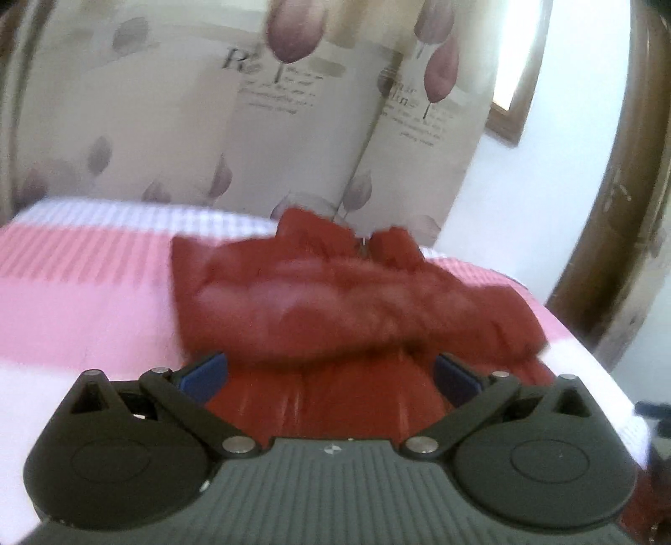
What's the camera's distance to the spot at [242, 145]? Depth: 47.3 centimetres.
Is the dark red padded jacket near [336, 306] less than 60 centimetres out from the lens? yes
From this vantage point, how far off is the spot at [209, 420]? Around 6.5 centimetres.
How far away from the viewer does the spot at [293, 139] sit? Its depth is about 48.2 centimetres.
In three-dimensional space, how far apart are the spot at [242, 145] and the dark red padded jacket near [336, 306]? Straight line: 34.8 centimetres.
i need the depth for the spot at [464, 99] 49.6 centimetres.
